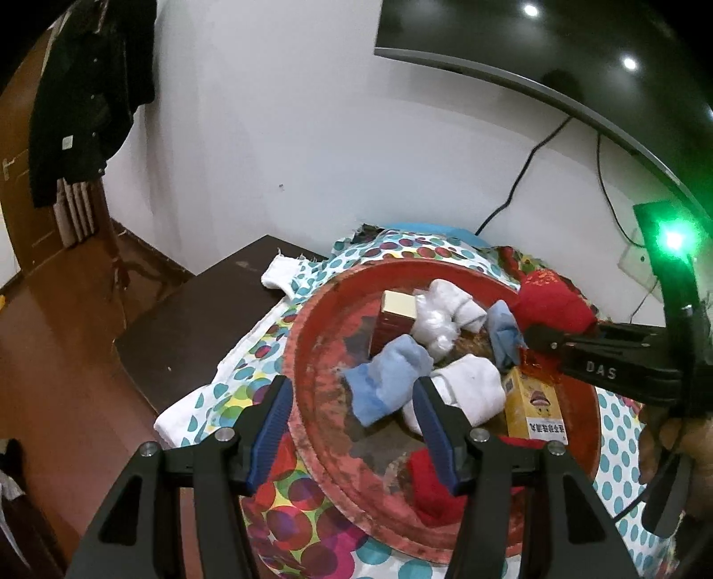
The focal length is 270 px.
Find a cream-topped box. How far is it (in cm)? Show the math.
Pixel: (397, 311)
Opposite edges: (375, 321), (410, 330)
Span in pixels = √((410 − 375)² + (330 − 321)²) = 36 px
True span ≈ 2.9 cm
Depth = focal length × true span / span in pixels = 270 × 2.9 / 36 = 21.8 cm
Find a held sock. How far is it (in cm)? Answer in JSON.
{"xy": [553, 302], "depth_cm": 17.0}
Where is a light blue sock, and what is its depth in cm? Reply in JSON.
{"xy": [388, 382], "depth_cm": 17.6}
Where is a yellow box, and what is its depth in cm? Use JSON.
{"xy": [534, 409], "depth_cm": 19.0}
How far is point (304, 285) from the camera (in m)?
0.497
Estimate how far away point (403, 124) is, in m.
0.400
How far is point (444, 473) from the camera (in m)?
0.068
